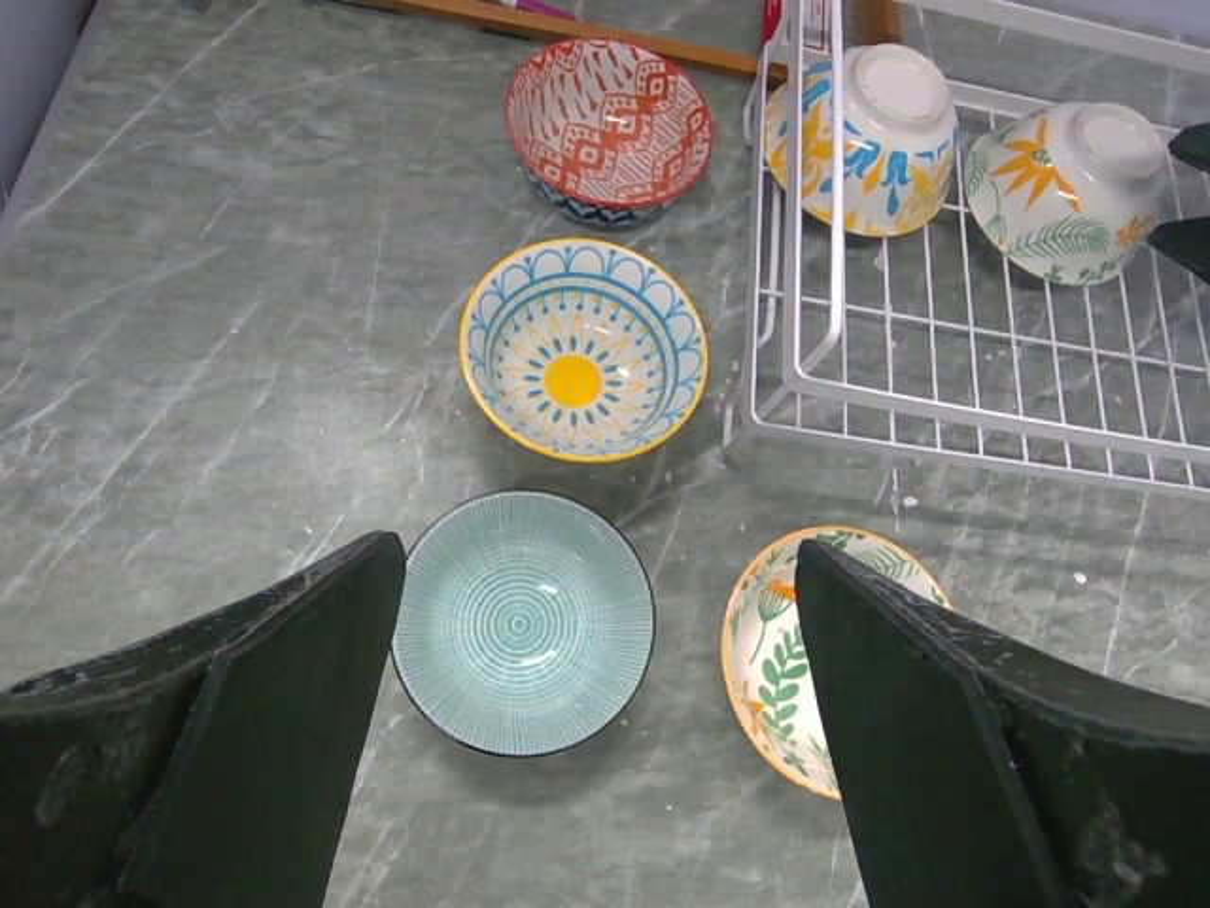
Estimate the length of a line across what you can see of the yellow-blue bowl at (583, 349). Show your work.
Physical span ≈ 12.4 cm
Edges: (460, 350), (708, 350)
Apparent span = 708 - 460 = 248 px
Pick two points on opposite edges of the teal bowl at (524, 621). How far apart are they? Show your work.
Physical span ≈ 11.1 cm
Edges: (503, 753), (549, 495)
Apparent span = sqrt((549 - 503)^2 + (753 - 495)^2) = 262 px
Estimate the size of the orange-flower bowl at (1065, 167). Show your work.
Physical span ≈ 10.3 cm
Edges: (1066, 103), (1066, 284)
Apparent span = 284 - 103 = 181 px
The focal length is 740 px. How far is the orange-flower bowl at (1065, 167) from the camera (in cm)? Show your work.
Distance = focal length * physical span / apparent span = 740 * 10.3 / 181 = 42.1 cm
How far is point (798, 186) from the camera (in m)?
0.349
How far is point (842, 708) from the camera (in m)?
0.119
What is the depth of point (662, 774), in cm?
36.0
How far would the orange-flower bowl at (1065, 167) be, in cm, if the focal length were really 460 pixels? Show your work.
Distance = focal length * physical span / apparent span = 460 * 10.3 / 181 = 26.2 cm
